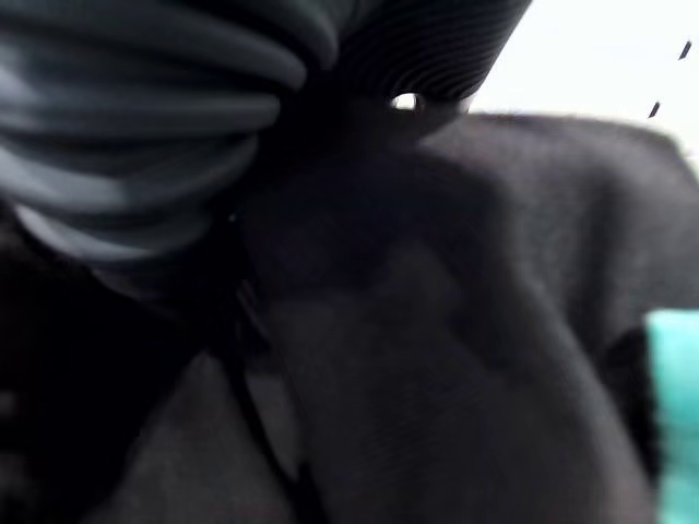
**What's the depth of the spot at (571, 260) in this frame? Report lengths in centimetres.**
7.2 cm

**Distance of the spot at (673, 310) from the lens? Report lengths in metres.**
0.071 m

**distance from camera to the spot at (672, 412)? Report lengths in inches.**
2.5 in

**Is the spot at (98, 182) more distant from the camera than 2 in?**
yes

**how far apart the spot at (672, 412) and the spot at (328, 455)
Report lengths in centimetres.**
6.5 cm

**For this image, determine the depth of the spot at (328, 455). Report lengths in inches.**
2.7 in

